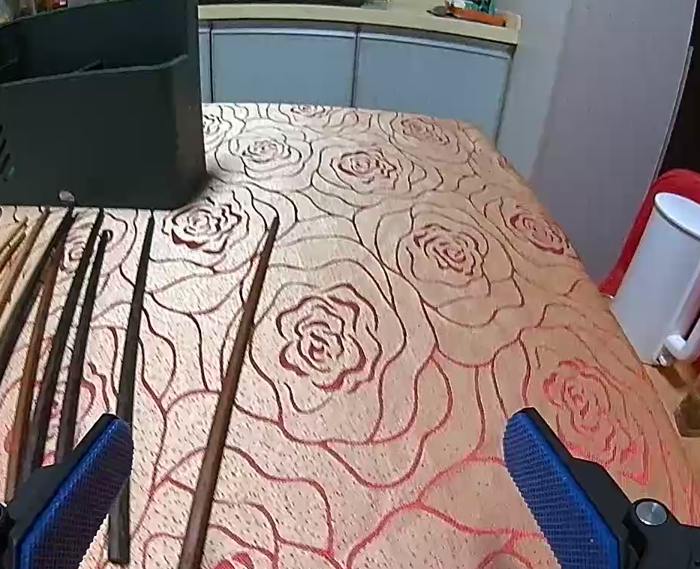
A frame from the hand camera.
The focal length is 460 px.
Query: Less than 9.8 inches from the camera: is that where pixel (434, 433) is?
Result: yep
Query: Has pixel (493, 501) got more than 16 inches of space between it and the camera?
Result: nope
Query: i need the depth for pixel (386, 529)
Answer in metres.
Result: 0.158 metres or so.
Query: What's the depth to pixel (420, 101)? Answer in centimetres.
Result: 108.7 centimetres.
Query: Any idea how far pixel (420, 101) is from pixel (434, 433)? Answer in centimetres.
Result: That's roughly 104.3 centimetres.
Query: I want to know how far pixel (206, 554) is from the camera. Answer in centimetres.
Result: Roughly 14.1 centimetres from the viewpoint.
